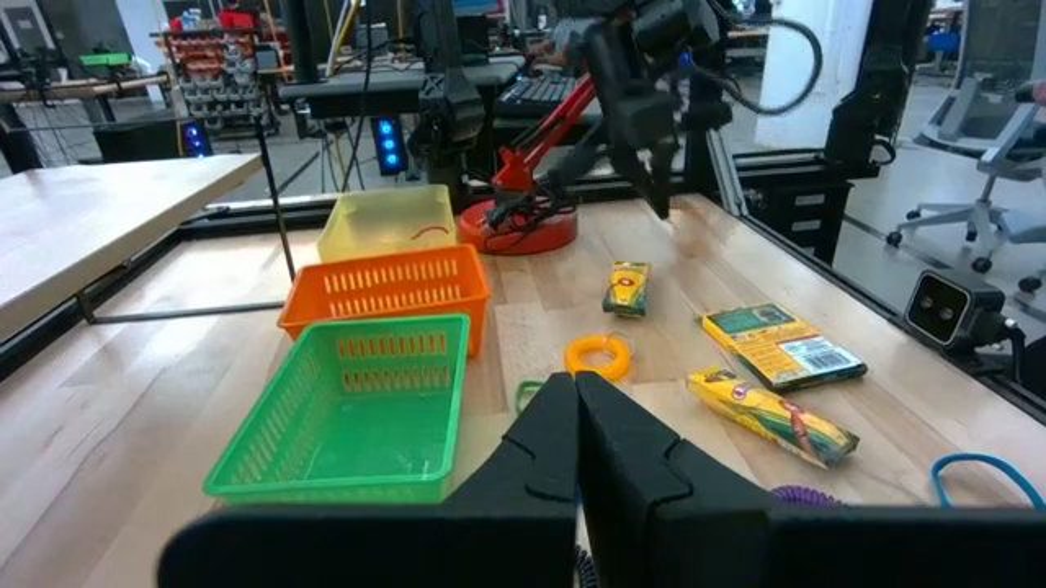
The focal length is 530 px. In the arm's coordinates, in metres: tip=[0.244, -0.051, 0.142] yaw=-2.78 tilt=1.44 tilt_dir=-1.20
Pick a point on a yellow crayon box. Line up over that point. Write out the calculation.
Yellow crayon box: at (811, 438)
Spot straight below the gripper: below the picture
Offset right in the picture ≈ 0.138 m
Offset up in the picture ≈ 0.136 m
Picture right, in the arm's axes = (cos(yaw), sin(yaw)) = (cos(-2.78), sin(-2.78)) = (-0.935, -0.354)
Picture up, in the arm's axes = (-sin(yaw), cos(yaw)) = (0.354, -0.935)
Move = offset right × picture right + offset up × picture up = 0.138 × (-0.935, -0.354) + 0.136 × (0.354, -0.935) = (-0.081, -0.176) m
Target = tip + move = (0.244, -0.051) + (-0.081, -0.176) = (0.163, -0.227) m
Distance to move = √((-0.081)² + (-0.176)²) = 0.194 m
Already lined up (within 0.02 m)? 0.194 ≥ 0.02, so no
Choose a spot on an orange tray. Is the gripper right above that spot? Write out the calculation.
Orange tray: at (430, 280)
Spot straight below the gripper: below the picture
Offset right in the picture ≈ -0.108 m
Offset up in the picture ≈ 0.344 m
Picture right, in the arm's axes = (cos(yaw), sin(yaw)) = (cos(-2.78), sin(-2.78)) = (-0.935, -0.354)
Picture up, in the arm's axes = (-sin(yaw), cos(yaw)) = (0.354, -0.935)
Move = offset right × picture right + offset up × picture up = -0.108 × (-0.935, -0.354) + 0.344 × (0.354, -0.935) = (0.223, -0.283) m
Target = tip + move = (0.244, -0.051) + (0.223, -0.283) = (0.467, -0.334) m
Distance to move = √(0.223² + (-0.283)²) = 0.360 m
Lined up (within 0.02 m)? 0.360 ≥ 0.02, so no
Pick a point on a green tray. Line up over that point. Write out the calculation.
Green tray: at (347, 435)
Spot straight below the gripper: below the picture
Offset right in the picture ≈ -0.139 m
Offset up in the picture ≈ 0.175 m
Picture right, in the arm's axes = (cos(yaw), sin(yaw)) = (cos(-2.78), sin(-2.78)) = (-0.935, -0.354)
Picture up, in the arm's axes = (-sin(yaw), cos(yaw)) = (0.354, -0.935)
Move = offset right × picture right + offset up × picture up = -0.139 × (-0.935, -0.354) + 0.175 × (0.354, -0.935) = (0.192, -0.114) m
Target = tip + move = (0.244, -0.051) + (0.192, -0.114) = (0.436, -0.165) m
Distance to move = √(0.192² + (-0.114)²) = 0.223 m
Already lined up (within 0.02 m)? 0.223 ≥ 0.02, so no
